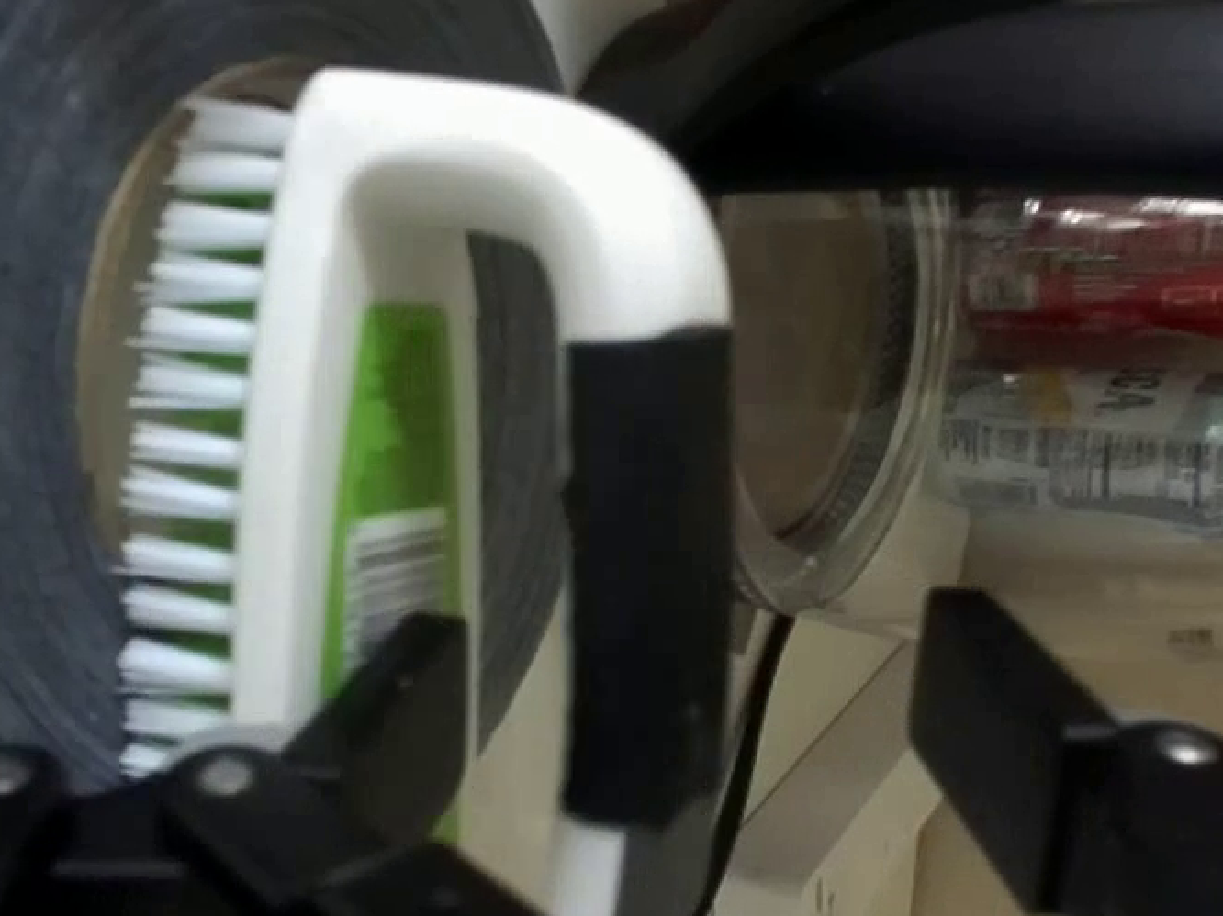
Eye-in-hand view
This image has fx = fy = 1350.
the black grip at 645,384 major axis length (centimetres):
5.0
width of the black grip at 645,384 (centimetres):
1.6
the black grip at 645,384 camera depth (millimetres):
136
